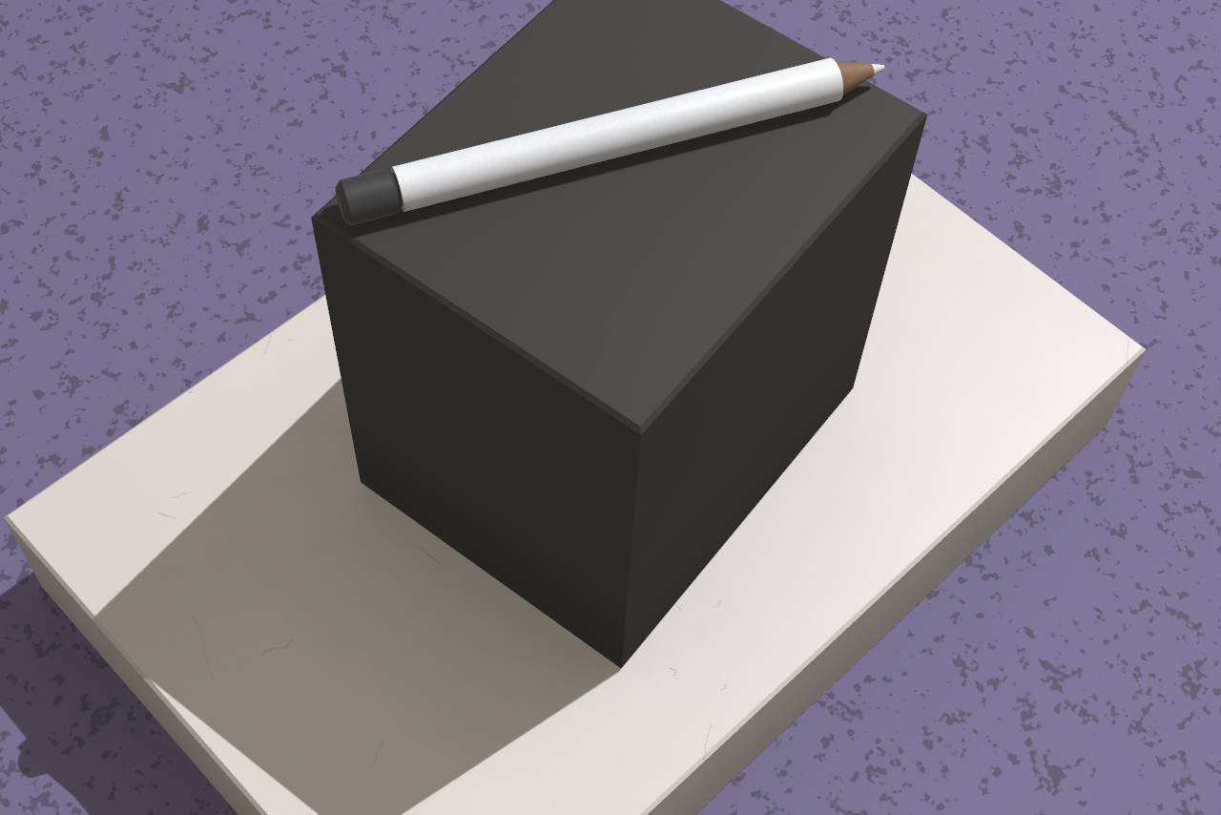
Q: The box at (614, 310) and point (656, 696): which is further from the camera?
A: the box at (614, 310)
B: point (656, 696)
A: B
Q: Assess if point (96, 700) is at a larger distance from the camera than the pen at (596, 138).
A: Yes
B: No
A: A
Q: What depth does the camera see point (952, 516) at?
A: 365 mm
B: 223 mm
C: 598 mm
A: A
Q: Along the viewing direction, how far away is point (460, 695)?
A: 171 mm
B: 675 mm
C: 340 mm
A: C
